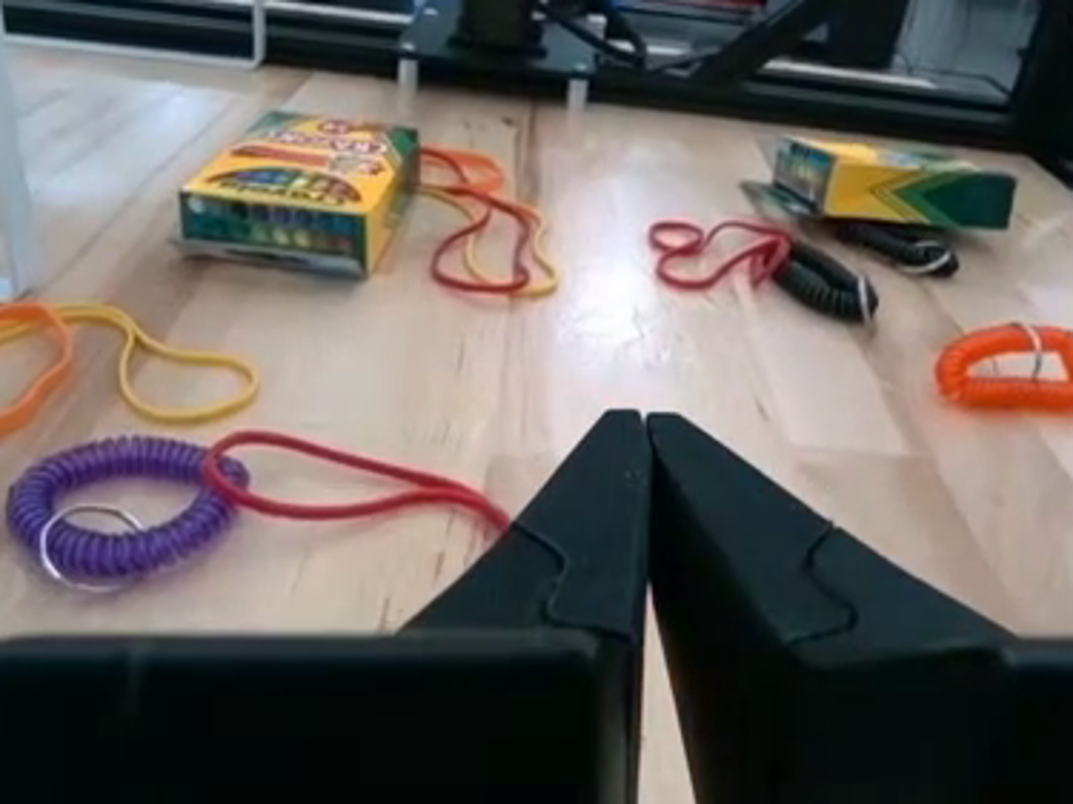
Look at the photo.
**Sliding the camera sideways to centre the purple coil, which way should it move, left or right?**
left

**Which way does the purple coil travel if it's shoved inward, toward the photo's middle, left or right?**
right

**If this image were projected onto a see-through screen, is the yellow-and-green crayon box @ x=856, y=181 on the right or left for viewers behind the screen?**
left

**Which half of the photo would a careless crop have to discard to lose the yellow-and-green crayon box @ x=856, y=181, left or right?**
right

